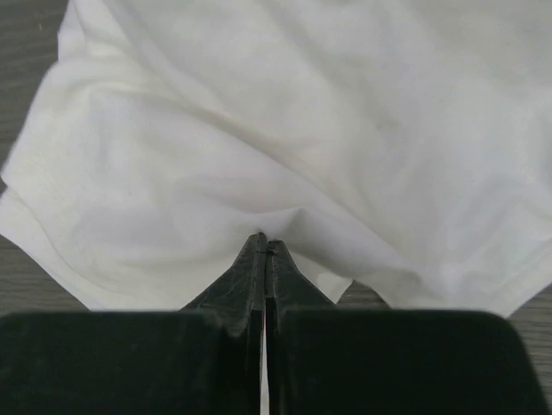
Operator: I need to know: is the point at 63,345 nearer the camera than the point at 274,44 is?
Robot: yes
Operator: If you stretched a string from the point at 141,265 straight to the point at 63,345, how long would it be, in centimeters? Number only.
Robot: 17.0
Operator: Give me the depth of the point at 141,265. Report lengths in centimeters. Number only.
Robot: 19.4
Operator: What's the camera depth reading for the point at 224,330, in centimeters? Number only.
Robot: 4.0
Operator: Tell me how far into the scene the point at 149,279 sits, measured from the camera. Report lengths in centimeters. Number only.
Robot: 19.7
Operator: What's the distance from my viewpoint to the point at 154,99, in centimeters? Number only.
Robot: 18.0
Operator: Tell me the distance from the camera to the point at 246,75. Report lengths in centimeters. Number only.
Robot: 16.7
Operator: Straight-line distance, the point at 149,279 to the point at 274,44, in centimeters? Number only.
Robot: 12.8
